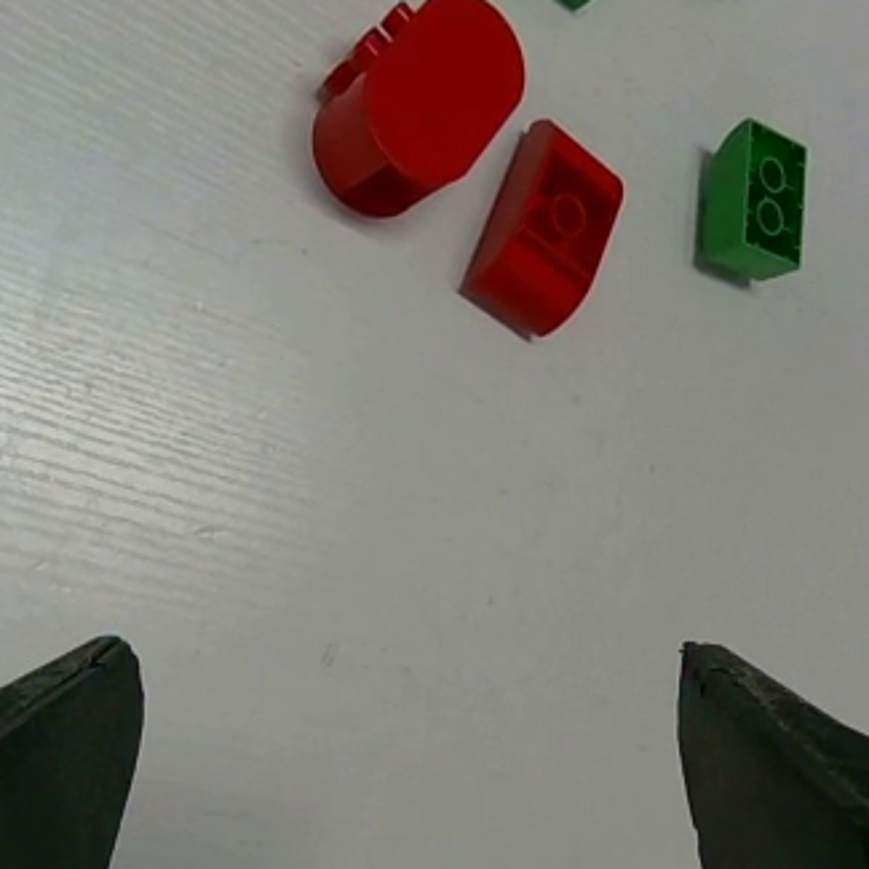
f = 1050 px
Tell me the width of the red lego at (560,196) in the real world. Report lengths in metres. It's about 0.038 m across.
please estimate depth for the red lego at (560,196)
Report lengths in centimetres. I'd say 32.4 cm.
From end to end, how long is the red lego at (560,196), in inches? I'd guess 2.3 in.
